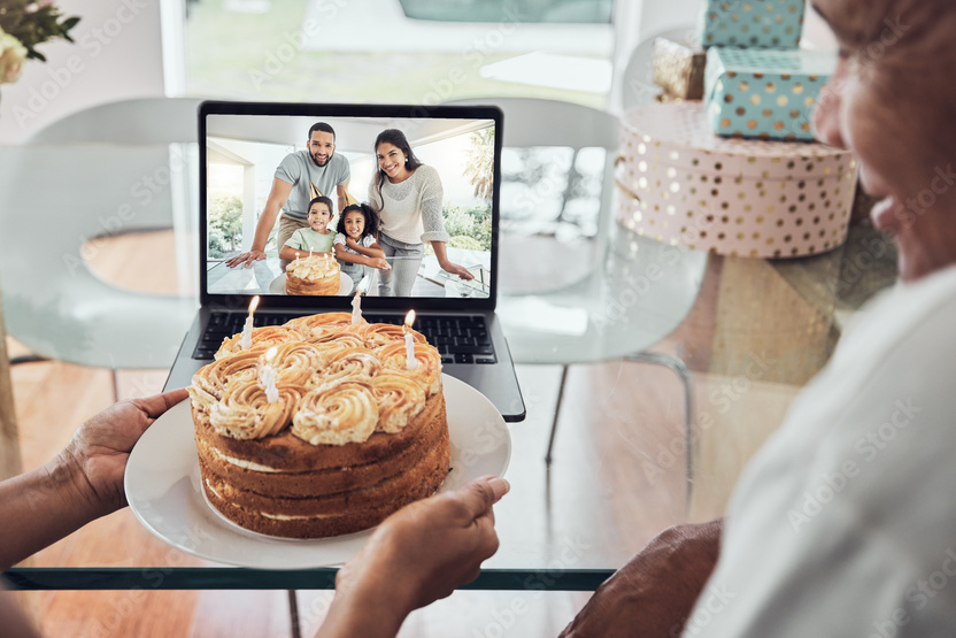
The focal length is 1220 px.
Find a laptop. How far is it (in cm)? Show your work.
Location: (355, 132)
Edges: (200, 181), (496, 274)
Apparent span = √((496 - 200)² + (274 - 181)²) = 310 px
Actual span ≈ 32.8 cm
Depth = focal length · actual span / apparent span = 1220 · 32.8 / 310 = 129.1 cm
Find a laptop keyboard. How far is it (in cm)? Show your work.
Location: (433, 328)
Edges: (206, 328), (491, 339)
Apparent span = √((491 - 206)² + (339 - 328)²) = 285 px
Actual span ≈ 29.5 cm
Depth = focal length · actual span / apparent span = 1220 · 29.5 / 285 = 126.3 cm
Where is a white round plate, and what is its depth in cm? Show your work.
Location: (233, 544)
Edges: (133, 509), (509, 447)
Apparent span = √((509 - 133)² + (509 - 447)²) = 381 px
Actual span ≈ 30.4 cm
Depth = focal length · actual span / apparent span = 1220 · 30.4 / 381 = 97.3 cm
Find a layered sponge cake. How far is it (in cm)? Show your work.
Location: (321, 429)
Edges: (199, 452), (442, 404)
Apparent span = √((442 - 199)² + (452 - 404)²) = 248 px
Actual span ≈ 19.2 cm
Depth = focal length · actual span / apparent span = 1220 · 19.2 / 248 = 94.5 cm
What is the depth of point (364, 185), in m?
1.259
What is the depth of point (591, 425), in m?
1.172
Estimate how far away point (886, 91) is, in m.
0.708
